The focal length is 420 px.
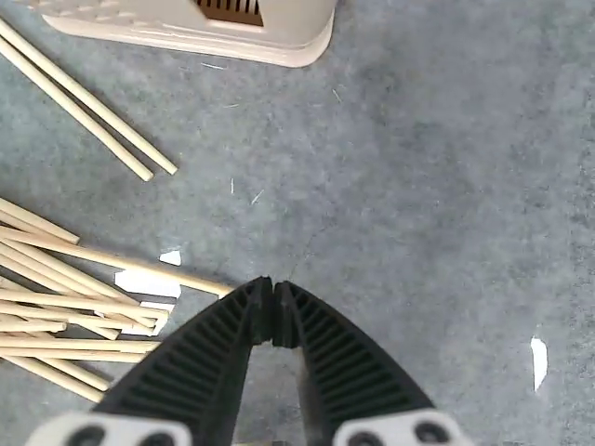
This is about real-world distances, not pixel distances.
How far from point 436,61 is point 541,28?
0.056 m

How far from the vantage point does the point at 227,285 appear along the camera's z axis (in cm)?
23.9

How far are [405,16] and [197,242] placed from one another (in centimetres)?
16.2

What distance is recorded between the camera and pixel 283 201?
23.0 cm

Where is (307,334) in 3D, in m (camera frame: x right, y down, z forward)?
(0.000, 0.028, 0.106)

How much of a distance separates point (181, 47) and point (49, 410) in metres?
0.224

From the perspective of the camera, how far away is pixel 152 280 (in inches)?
9.35

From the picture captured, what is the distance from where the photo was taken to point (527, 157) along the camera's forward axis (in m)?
0.229

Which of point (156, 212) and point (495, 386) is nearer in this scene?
point (156, 212)

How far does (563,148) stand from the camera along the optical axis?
0.750ft

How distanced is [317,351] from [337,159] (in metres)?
0.144

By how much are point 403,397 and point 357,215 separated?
0.154 m

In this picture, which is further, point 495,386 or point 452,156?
point 495,386

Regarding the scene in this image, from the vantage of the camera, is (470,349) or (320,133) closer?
(320,133)

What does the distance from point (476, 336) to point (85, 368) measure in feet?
0.759

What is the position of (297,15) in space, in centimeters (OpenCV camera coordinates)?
(-0.3, -6.6, 13.4)

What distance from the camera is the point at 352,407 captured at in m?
0.082

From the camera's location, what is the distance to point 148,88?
217mm

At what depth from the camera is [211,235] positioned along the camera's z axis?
23.3 cm

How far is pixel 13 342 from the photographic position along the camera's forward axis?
0.234 m

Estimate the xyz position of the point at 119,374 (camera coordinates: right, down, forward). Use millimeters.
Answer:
(-111, 90, 249)
